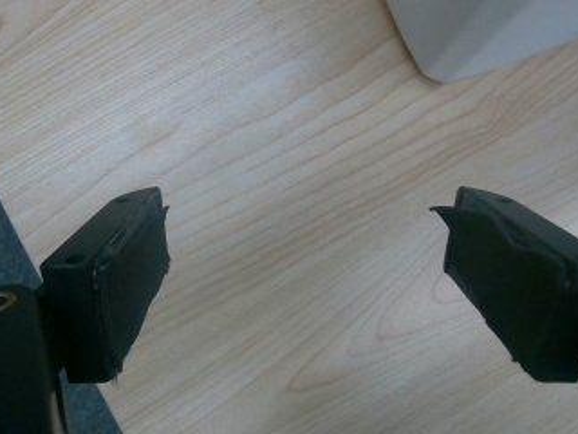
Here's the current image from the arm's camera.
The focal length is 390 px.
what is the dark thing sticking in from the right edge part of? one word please gripper
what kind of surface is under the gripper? it's a light surface with a wood grain pattern.
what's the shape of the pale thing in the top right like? it has flat sides that meet at a slightly rounded corner, and the rest is cut off by the edge of the photo.
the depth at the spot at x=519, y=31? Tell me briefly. That's 14.5 cm.
